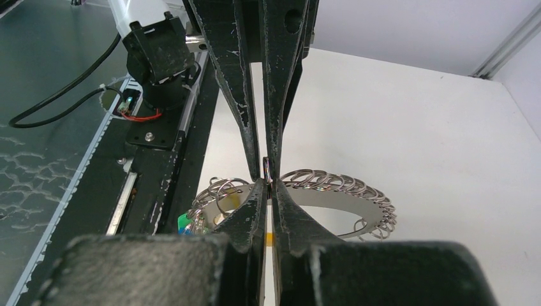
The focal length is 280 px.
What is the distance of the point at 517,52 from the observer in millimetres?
676

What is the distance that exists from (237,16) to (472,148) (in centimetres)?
60.6

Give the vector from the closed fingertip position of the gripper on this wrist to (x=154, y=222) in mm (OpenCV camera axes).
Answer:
(-155, 75, 213)

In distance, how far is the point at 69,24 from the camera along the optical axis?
55.0 centimetres

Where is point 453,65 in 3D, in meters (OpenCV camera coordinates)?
(0.502, -0.242, 0.754)

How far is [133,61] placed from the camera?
367mm

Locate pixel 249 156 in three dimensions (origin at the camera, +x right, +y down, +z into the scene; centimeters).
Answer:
(-1.2, 0.2, 14.3)

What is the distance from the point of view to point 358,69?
2.080 feet

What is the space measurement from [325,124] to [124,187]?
35.2 cm

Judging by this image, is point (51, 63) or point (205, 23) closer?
point (205, 23)

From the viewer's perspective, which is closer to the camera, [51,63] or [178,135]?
[178,135]

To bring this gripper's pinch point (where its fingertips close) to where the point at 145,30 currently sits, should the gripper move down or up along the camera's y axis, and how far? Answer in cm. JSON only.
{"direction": "up", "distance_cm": 17.2}

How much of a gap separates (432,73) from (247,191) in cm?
69.9

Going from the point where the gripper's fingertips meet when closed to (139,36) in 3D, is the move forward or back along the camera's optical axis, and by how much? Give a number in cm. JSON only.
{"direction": "forward", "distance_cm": 18.9}

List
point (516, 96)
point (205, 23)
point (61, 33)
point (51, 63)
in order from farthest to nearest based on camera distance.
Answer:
point (516, 96) > point (61, 33) > point (51, 63) > point (205, 23)

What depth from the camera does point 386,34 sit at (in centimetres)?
68.7

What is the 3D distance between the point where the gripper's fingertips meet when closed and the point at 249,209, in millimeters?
51

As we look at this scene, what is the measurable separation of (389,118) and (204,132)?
1.205 feet

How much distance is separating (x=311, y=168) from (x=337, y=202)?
283 mm

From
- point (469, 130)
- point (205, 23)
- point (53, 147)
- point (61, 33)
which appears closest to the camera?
point (205, 23)

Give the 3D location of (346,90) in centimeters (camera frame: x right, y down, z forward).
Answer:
(15.7, -13.3, 58.4)

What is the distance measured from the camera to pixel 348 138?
1.666ft

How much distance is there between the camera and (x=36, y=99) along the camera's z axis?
0.44 metres

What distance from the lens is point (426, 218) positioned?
44.0cm

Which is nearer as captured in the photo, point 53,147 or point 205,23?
point 205,23

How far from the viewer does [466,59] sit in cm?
73.5
